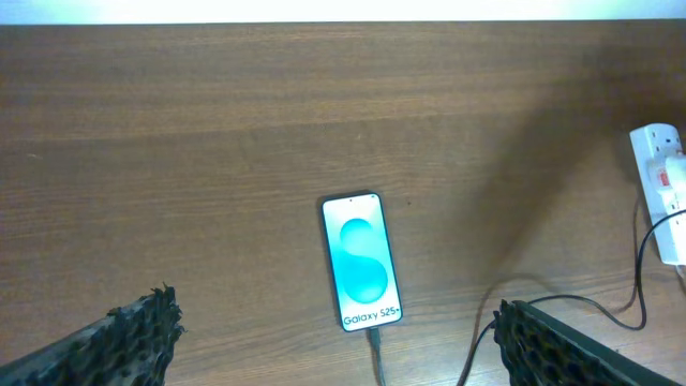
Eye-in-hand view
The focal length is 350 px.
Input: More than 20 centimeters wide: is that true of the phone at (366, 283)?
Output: No.
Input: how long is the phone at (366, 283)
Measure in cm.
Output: ~15.8 centimeters.
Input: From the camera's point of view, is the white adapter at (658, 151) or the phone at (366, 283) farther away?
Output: The white adapter.
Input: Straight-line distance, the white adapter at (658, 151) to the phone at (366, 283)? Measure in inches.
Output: ~18.9 inches.
